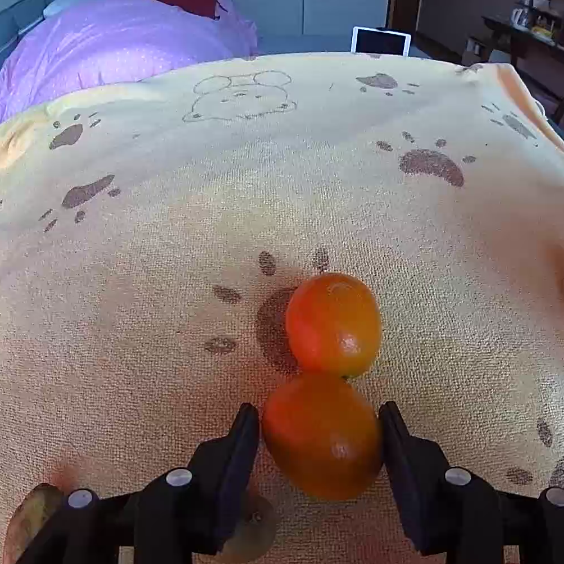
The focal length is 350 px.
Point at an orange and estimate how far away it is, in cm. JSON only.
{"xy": [319, 427], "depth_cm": 9.8}
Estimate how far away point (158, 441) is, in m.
0.123
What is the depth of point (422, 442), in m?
0.093
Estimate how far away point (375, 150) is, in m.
0.213
